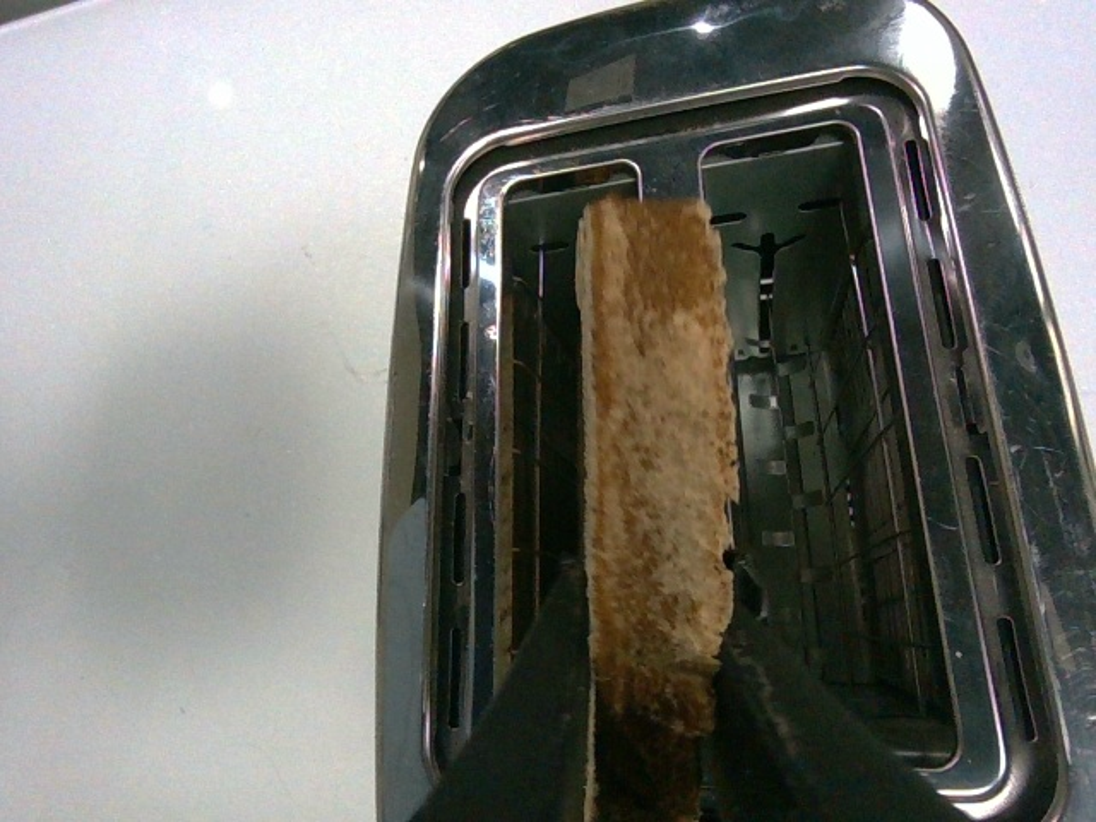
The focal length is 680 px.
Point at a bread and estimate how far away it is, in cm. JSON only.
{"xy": [651, 394], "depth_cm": 8.3}
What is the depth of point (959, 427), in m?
0.138
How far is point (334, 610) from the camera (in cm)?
37.2
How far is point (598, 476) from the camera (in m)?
0.082
